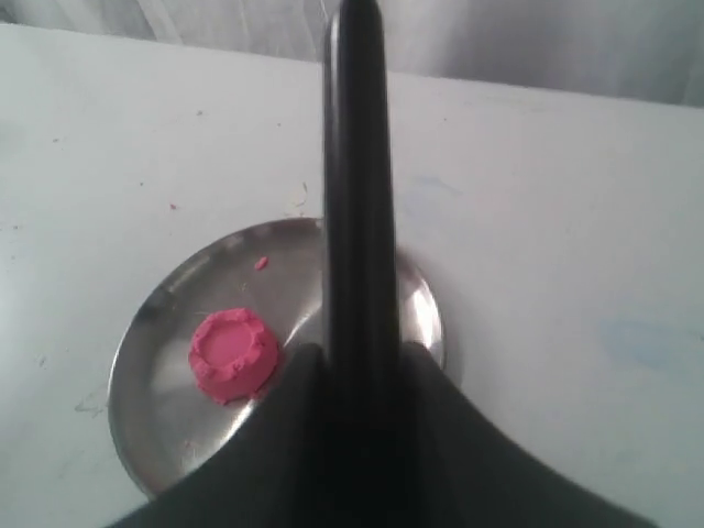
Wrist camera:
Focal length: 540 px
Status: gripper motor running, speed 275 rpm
depth of the dough at <231, 355>
Answer in mm. Tell me briefly.
Somewhere near 407 mm.

How long would a straight line from the spot at <271, 177> to the dough at <231, 355> be? Answer in mm. Tell me briefly.
My estimate is 221 mm.

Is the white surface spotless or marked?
It is marked, with small crumbs and smudges on it.

Give the 3D distance separating the plate at <165, 319> and the spot at <358, 165>. Answer in mm. Tell me briefly.
Roughly 388 mm.

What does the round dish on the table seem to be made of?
It seems to be made of shiny metal, perhaps stainless steel.

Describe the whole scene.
A round, silvery dish holding a pink, dough-like lump sits on a white surface dotted with small crumbs and marks. A long black part rises through the middle of the view, blocking some of the dish. Behind the surface is a greyish background.

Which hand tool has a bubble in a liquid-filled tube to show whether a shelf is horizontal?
A spirit level

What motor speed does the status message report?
The reported motor speed is 275 rpm.

I'm trying to tell which is farther from the camera, the spot at <358, 165> or the plate at <165, 319>. Tell me briefly.
The plate is more distant.

